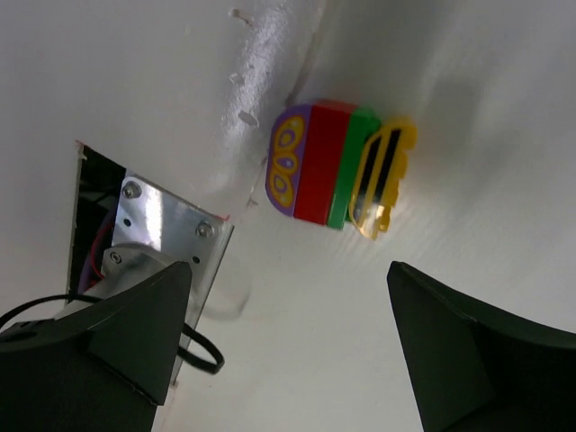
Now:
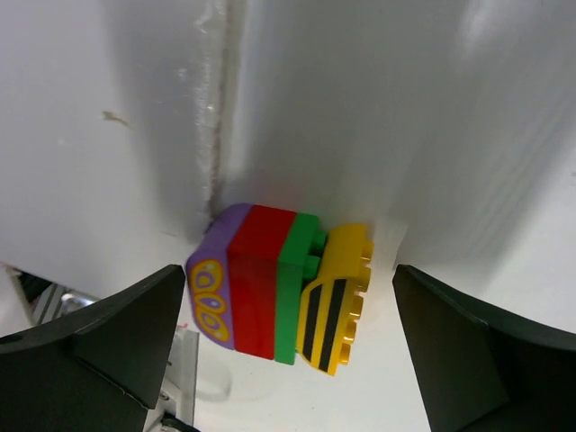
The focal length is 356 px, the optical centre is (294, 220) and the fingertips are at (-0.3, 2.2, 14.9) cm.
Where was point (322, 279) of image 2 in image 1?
[381, 131]
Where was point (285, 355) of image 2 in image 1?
[337, 219]
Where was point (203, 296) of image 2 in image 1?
[281, 156]
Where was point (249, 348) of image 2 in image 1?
[306, 214]
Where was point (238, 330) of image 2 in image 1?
[300, 193]
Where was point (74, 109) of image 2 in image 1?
[210, 5]
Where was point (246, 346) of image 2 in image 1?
[303, 212]
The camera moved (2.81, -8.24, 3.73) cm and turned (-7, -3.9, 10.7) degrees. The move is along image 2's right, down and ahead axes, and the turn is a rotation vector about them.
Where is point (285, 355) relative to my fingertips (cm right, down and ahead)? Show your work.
Same point in image 1: (337, 219)
Lens distortion: small
Corrected for the turn = (337, 219) rotated by (7, 3.9, -10.7) degrees = (357, 165)
Parallax in y = 165 - 355 = -190 px
Pixels from centre = 165 - 220 = -55 px
Depth = (focal length * move down - pixels from centre * move ahead) / parallax = (356 * (-8.24) - (-55) * 3.73) / (-190) = (-2933.44 - (-205.15)) / (-190) = -2728.29 / (-190) = 14.4 cm
Right of the camera = (x - centre x) * depth / focal length = (285 - 294) * 14.4 / 356 = -0.4 cm
Down from the camera = (y - centre y) * depth / focal length = (355 - 220) * 14.4 / 356 = 5.5 cm
Offset = (right, down, depth) - fingertips = (-0.4, 5.5, 14.4) - (-0.3, 2.2, 14.9) = (-0.1, 3.3, -0.5) cm
Would closing now pinch that exact spot? maybe
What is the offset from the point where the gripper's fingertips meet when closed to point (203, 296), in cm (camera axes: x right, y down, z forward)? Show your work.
Same point in image 1: (281, 156)
Lens distortion: small
Corrected for the turn = (281, 156) rotated by (7, 3.9, -10.7) degrees = (289, 112)
Parallax in y = 112 - 296 = -184 px
Pixels from centre = 112 - 220 = -108 px
Depth = (focal length * move down - pixels from centre * move ahead) / parallax = (356 * (-8.24) - (-108) * 3.73) / (-184) = (-2933.44 - (-402.84)) / (-184) = -2530.6 / (-184) = 13.8 cm
Right of the camera = (x - centre x) * depth / focal length = (203 - 294) * 13.8 / 356 = -3.5 cm
Down from the camera = (y - centre y) * depth / focal length = (296 - 220) * 13.8 / 356 = 2.9 cm
Offset = (right, down, depth) - fingertips = (-3.5, 2.9, 13.8) - (-0.3, 2.2, 14.9) = (-3.2, 0.7, -1.1) cm
Would closing now pinch that exact spot? maybe
